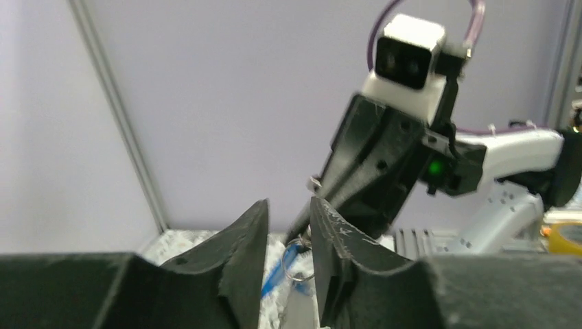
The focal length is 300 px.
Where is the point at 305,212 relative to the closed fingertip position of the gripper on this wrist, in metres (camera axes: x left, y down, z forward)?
(-0.011, 0.010, 0.040)

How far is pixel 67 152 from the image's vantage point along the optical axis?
68.9 cm

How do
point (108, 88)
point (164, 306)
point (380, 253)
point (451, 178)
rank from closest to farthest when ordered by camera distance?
point (164, 306) < point (380, 253) < point (451, 178) < point (108, 88)

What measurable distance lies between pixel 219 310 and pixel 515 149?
1.432 ft

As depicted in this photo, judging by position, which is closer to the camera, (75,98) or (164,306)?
(164,306)

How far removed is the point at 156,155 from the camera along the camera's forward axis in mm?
867

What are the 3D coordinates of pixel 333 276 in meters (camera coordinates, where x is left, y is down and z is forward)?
(-0.013, 0.034, 0.092)

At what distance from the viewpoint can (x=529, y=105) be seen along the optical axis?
0.585m

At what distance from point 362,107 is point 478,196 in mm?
635

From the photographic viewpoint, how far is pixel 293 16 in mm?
626

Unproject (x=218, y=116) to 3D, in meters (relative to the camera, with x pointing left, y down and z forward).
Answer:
(0.192, -0.134, 0.767)

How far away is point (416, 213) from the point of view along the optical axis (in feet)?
2.480

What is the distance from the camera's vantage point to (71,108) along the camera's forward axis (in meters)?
0.701

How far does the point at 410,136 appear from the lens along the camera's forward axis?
0.651ft

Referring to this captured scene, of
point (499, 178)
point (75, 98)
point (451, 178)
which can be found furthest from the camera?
point (75, 98)

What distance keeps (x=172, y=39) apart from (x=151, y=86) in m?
0.142

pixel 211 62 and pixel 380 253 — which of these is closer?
pixel 380 253

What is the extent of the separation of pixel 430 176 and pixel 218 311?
293mm

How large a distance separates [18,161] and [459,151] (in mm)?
786

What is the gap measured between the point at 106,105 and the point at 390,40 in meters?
0.825

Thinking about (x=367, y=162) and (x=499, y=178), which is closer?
(x=367, y=162)

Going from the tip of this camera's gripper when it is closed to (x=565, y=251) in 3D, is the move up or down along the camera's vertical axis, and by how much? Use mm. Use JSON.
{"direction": "down", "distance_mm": 153}

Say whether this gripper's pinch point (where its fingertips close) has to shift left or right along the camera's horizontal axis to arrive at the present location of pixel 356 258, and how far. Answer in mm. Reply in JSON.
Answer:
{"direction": "right", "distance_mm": 18}

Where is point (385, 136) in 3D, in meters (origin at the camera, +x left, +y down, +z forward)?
(-0.065, -0.022, 0.205)

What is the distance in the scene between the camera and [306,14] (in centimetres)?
61.8

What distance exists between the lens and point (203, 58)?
2.327 feet

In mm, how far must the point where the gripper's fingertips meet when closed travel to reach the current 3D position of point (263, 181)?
675
